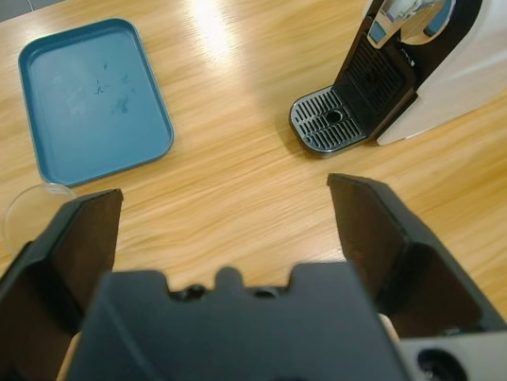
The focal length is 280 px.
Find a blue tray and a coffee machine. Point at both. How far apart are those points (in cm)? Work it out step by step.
Blue tray: pixel (99, 121), depth: about 36.9 cm
Coffee machine: pixel (431, 56), depth: about 22.6 cm
Offset in the image plane: about 33.2 cm
Depth offset = 36.9 - 22.6 = 14.3 cm
Straight-line distance = sqrt(offset in the image plane^2 + depth offset^2) = sqrt(33.2^2 + 14.3^2) = 36.1 cm
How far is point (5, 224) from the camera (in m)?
0.25
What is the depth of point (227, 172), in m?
0.35
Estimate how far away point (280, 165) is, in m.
0.35
